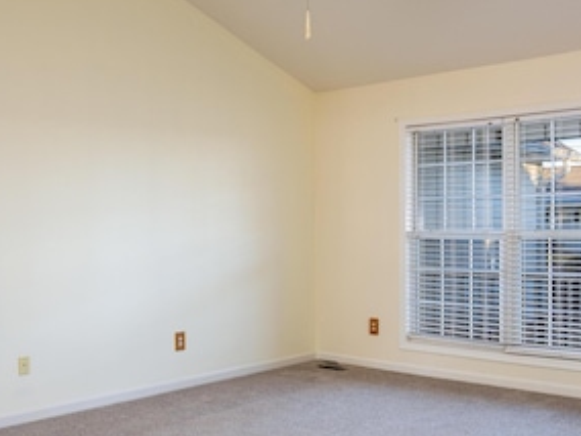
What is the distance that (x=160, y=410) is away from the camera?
4190mm

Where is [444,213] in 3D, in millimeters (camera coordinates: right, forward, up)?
(1154, 5104, 26)

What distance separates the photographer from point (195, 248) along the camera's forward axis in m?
4.87

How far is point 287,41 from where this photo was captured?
508 centimetres

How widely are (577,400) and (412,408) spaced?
1.08 m

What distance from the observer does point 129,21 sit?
4.54 metres

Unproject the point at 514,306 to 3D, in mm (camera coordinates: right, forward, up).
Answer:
(1555, 4699, -611)

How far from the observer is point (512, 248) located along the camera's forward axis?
4.72 metres

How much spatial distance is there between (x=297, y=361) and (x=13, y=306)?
2352mm

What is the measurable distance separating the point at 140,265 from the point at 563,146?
2.87 m

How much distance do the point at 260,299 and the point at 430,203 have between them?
148 centimetres

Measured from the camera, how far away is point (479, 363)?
4783 mm

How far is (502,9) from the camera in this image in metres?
4.12

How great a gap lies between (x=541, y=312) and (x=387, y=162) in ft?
5.24

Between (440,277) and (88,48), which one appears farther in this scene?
(440,277)

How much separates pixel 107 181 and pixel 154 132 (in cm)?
48

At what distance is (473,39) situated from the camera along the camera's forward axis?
4.50 metres

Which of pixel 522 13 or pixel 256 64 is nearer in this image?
pixel 522 13

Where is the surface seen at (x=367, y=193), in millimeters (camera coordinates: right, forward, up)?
(611, 5445, 187)

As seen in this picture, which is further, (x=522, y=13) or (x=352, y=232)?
(x=352, y=232)

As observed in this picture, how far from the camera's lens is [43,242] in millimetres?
4103
